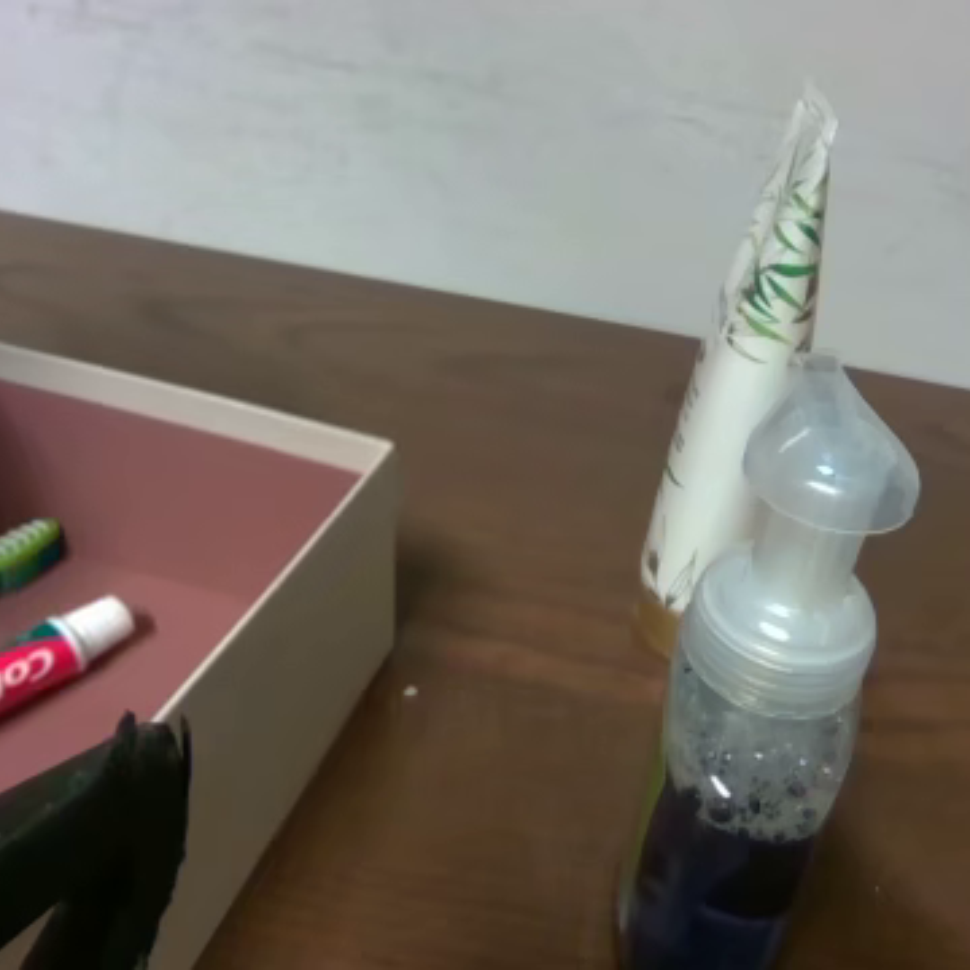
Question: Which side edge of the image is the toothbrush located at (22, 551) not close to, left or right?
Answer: Right

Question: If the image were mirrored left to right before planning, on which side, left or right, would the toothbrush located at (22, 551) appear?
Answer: Right

